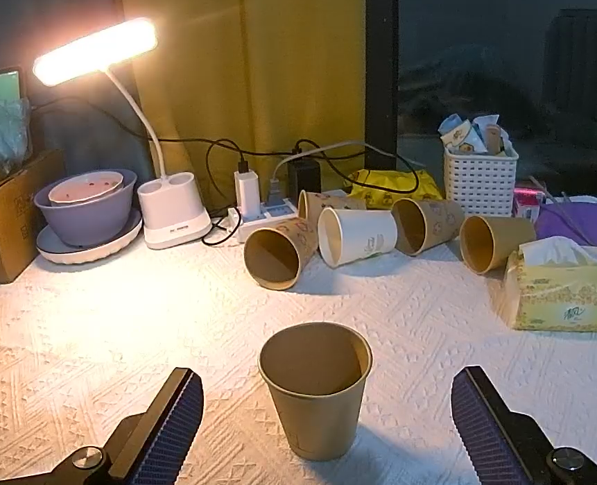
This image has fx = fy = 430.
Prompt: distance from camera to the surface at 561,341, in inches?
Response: The depth is 13.9 inches.

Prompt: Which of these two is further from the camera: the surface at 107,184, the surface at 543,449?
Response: The more distant is the surface at 107,184.

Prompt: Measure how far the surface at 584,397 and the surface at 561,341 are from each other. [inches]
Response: ~3.0 inches

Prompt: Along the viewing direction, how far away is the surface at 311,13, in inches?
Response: That's 20.1 inches.

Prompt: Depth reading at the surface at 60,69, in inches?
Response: Somewhere near 16.1 inches.

